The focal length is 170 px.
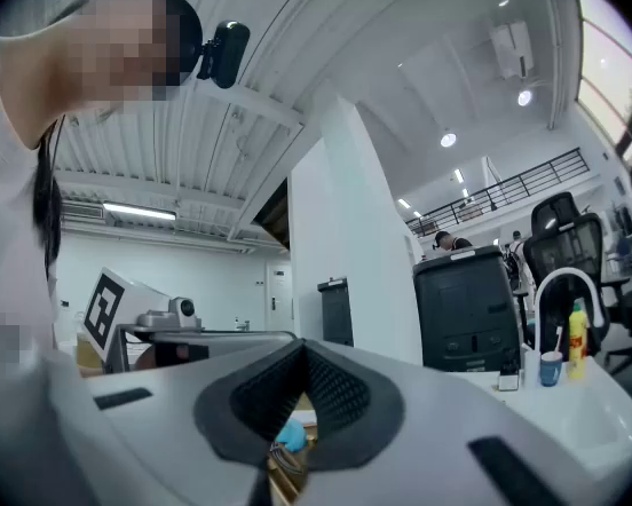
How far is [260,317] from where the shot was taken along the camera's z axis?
384.6 cm

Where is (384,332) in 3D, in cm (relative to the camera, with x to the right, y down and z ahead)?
(25.7, 29.7, 59.4)

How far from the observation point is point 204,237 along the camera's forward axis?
3394mm

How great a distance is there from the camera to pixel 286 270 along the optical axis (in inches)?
175.09

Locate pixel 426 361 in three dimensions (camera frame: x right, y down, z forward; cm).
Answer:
(61.0, 58.9, 76.8)

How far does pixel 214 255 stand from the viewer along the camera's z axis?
3.65 meters

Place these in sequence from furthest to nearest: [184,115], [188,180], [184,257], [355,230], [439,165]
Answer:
[439,165] → [184,257] → [188,180] → [184,115] → [355,230]

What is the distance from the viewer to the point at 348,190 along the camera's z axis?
828 millimetres

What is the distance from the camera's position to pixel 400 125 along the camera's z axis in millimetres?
3785

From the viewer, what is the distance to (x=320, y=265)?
1665 mm

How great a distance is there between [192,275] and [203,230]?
998mm

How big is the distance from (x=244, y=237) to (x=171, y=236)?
1.58 meters

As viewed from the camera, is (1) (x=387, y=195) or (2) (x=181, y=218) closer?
(1) (x=387, y=195)

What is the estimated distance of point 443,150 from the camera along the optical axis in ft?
14.13

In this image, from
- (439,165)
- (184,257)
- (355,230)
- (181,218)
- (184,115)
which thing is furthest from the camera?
(439,165)

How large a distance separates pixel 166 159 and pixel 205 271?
8.222ft

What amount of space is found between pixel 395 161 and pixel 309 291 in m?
5.44

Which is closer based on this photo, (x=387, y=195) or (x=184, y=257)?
(x=387, y=195)

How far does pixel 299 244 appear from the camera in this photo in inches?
64.25

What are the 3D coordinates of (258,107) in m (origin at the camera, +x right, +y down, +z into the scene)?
(-0.480, -1.241, 1.181)

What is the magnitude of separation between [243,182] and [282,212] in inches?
30.76

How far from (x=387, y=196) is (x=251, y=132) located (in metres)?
1.59

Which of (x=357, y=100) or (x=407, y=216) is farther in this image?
(x=407, y=216)
